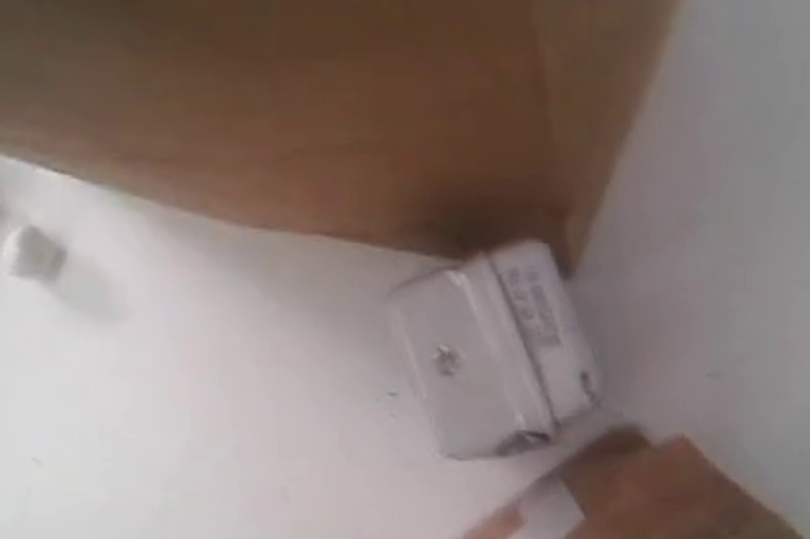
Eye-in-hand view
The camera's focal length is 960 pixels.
Q: Tell me the width of the small white-blue carton in the real world.
a. 2.4 cm
b. 4.4 cm
A: b. 4.4 cm
Q: camera to the small white-blue carton distance pls
a. 13.4 cm
b. 7.5 cm
c. 23.7 cm
A: c. 23.7 cm
